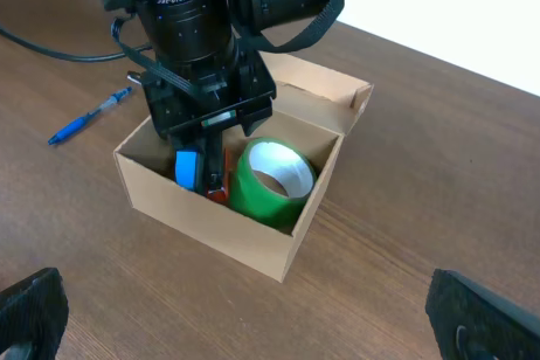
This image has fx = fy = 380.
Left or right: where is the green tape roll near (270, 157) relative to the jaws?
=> right
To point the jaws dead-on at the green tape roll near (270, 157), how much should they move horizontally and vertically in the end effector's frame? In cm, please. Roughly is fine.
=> right 2, down 12
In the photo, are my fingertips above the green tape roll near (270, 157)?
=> no
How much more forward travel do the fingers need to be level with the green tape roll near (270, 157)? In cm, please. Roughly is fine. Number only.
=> 32
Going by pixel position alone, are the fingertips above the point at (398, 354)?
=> yes
